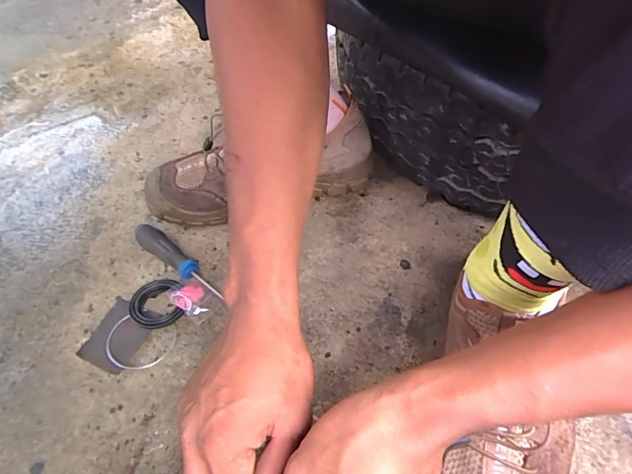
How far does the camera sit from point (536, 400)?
0.180 metres

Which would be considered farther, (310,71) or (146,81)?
(146,81)

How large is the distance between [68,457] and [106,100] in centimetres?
56.4

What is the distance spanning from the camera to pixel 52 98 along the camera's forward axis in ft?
2.331

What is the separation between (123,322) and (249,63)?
297 millimetres

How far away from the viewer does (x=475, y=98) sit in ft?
1.198

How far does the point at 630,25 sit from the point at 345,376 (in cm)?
33.2

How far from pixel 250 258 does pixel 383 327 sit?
18.0 centimetres

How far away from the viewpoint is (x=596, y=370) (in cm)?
16.8

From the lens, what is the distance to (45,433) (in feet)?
1.186

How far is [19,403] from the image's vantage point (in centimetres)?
37.8

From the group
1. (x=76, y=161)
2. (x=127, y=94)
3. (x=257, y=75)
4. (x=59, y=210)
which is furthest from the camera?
(x=127, y=94)

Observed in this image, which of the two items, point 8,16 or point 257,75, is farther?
point 8,16

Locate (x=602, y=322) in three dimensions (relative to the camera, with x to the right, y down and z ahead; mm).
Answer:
(124, 37, 176)

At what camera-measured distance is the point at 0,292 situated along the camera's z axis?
46.1 centimetres

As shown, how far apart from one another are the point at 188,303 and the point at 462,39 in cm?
36.0

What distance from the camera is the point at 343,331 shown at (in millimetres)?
405

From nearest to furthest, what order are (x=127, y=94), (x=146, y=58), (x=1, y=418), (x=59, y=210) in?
(x=1, y=418)
(x=59, y=210)
(x=127, y=94)
(x=146, y=58)

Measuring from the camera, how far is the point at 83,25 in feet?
2.876

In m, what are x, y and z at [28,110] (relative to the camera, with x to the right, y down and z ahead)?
(-0.489, -0.216, 0.689)

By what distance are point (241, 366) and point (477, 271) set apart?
0.181 m

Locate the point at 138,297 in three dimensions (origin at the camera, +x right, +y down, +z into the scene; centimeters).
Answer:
(-18.9, 6.4, 43.1)

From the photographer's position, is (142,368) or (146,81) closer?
(142,368)
